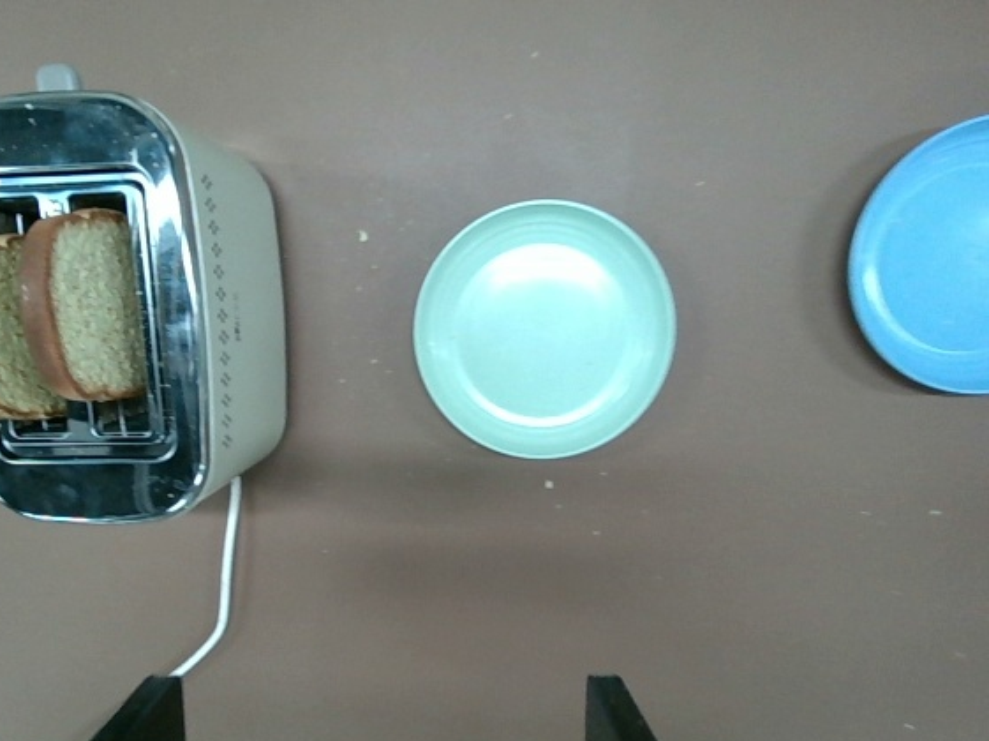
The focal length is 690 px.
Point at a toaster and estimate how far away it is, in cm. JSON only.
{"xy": [59, 149], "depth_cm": 37.5}
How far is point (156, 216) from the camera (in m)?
0.380
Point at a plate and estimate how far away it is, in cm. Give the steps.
Pixel: (543, 321)
Opposite edges: (415, 329), (674, 329)
Size in pixels = 674 - 415 = 259 px
Physical size ~ 19.9 cm
Depth = focal length * physical size / size in pixels = 690 * 19.9 / 259 = 53.0 cm
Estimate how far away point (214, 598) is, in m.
0.619
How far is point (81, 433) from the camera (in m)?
0.409
